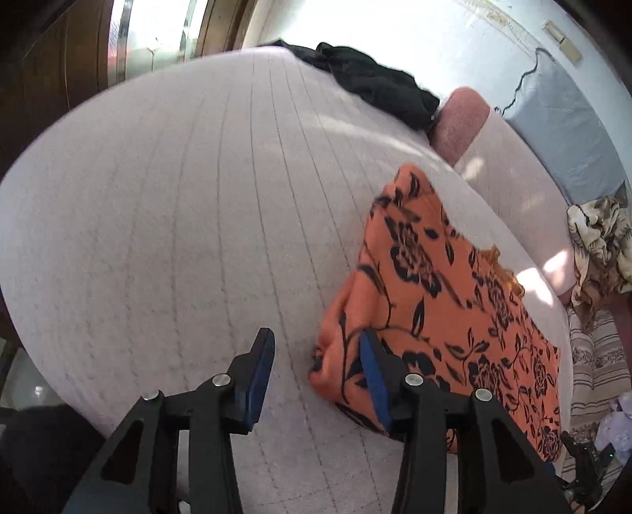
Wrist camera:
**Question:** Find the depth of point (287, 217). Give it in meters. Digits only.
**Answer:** 0.200

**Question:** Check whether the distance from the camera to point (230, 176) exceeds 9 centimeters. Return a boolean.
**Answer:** true

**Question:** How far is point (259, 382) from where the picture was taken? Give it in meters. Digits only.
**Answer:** 0.078

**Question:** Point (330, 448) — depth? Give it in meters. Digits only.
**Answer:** 0.129

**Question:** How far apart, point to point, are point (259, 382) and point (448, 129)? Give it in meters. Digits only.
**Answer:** 0.650

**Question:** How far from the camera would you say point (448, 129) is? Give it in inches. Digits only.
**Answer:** 18.2

